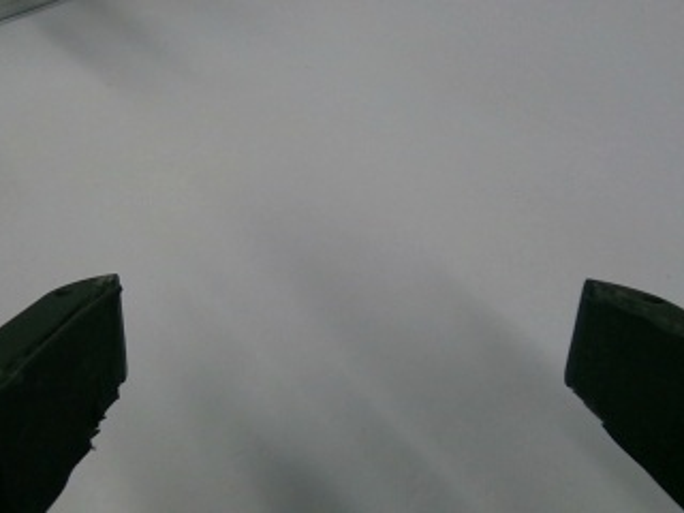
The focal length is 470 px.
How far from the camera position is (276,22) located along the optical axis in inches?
10.80

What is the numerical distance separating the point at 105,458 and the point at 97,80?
7.66 inches

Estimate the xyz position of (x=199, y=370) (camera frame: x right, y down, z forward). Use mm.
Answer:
(-46, 37, 145)

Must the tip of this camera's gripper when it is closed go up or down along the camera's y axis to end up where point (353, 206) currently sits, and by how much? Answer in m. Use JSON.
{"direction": "up", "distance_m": 0.029}

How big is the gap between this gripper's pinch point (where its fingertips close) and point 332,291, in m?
0.054

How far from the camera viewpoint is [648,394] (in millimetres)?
78

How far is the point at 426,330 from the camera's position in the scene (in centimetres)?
15.9

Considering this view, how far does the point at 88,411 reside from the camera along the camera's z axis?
0.073 m

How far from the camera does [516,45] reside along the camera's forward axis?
269mm

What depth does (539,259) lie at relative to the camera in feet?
0.592

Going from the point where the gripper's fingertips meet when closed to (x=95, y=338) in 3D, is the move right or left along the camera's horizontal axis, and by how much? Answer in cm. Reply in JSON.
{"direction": "left", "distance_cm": 4.0}

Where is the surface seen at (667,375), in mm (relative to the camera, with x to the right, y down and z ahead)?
(49, 18, 75)

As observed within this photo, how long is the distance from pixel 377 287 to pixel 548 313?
2.32 inches

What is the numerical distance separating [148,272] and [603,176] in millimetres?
193

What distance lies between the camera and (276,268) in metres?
0.170

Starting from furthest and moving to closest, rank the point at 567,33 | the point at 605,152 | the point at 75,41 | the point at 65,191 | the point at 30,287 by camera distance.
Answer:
the point at 567,33
the point at 75,41
the point at 605,152
the point at 65,191
the point at 30,287

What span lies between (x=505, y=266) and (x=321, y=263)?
0.068 m

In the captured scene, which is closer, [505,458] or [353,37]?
[505,458]

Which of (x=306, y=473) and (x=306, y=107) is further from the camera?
(x=306, y=107)

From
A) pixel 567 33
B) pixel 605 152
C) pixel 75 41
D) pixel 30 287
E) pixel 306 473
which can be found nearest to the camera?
pixel 306 473

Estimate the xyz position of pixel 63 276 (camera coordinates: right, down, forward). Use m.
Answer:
(-0.103, 0.007, 0.162)

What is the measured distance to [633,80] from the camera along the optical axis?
0.254 m

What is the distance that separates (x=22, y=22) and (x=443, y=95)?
25.5 cm

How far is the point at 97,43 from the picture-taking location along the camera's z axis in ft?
0.833

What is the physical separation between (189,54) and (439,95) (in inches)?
5.41

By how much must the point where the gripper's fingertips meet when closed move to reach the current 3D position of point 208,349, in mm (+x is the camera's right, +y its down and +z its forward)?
(-42, 22, 37)

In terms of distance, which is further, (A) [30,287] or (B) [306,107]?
(B) [306,107]
